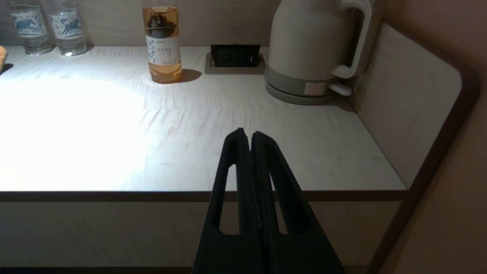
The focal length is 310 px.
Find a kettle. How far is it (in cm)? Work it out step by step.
Location: (313, 22)
Edges: (271, 36), (371, 50)
Apparent span = √((371 - 271)² + (50 - 36)²) = 101 px
Physical span ≈ 16.8 cm
Depth = focal length × physical span / apparent span = 310 × 16.8 / 101 = 51.6 cm
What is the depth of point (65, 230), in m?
0.41
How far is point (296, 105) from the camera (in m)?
0.55
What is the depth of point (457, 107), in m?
0.32
